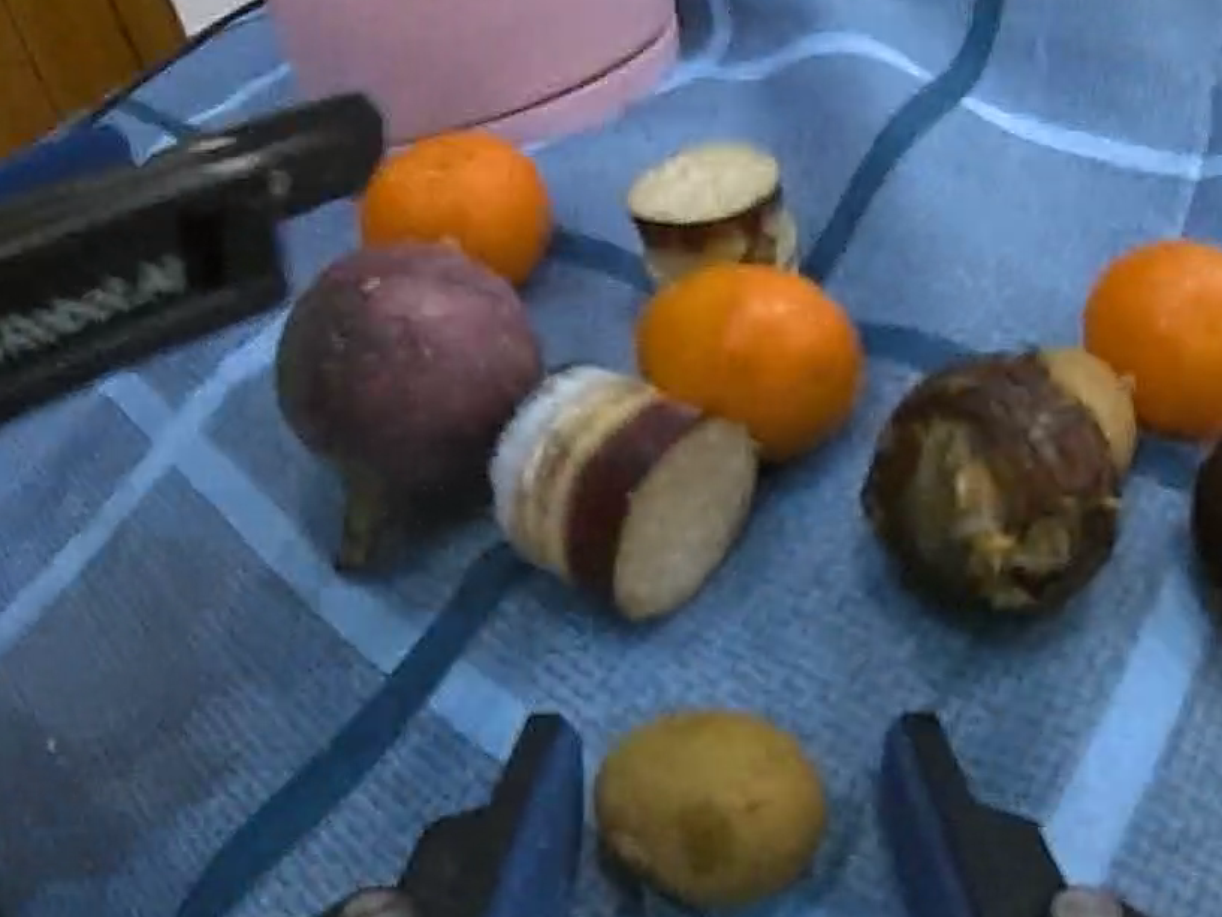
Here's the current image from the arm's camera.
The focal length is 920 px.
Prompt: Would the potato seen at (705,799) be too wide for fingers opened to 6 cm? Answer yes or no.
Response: no

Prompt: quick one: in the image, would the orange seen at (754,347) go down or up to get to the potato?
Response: down

